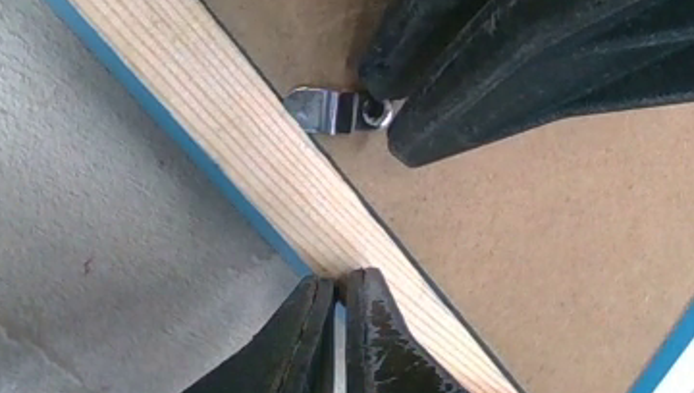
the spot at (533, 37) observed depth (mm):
103
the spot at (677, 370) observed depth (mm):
221
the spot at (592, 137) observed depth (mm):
191
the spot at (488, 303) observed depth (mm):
186
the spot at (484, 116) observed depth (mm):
124
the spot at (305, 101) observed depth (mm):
144
